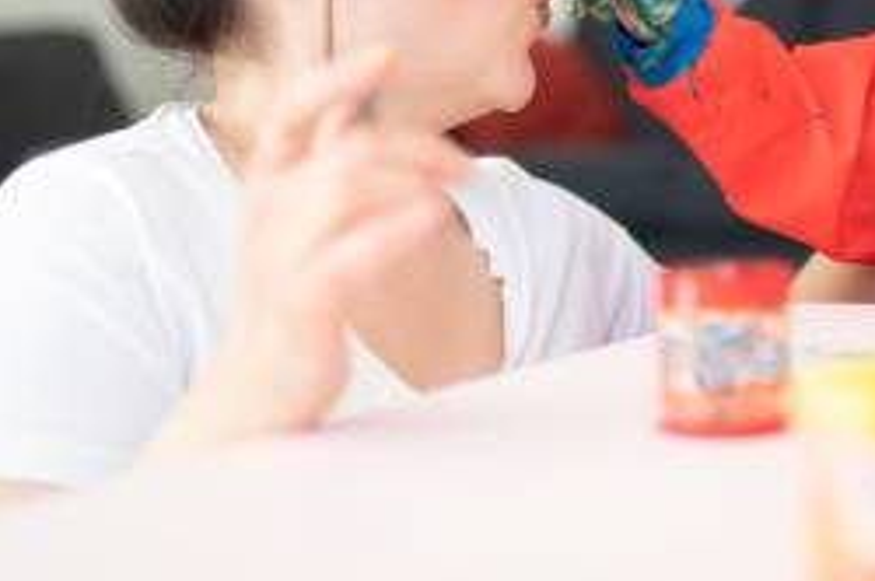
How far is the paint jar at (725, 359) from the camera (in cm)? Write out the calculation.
Endpoints: (725, 261), (725, 438)
Actual size ≈ 7.5 cm
Apparent size = 438 - 261 = 177 px
Focal length ≈ 2040 px
Depth = focal length * actual size / apparent size = 2040 * 7.5 / 177 = 86.4 cm
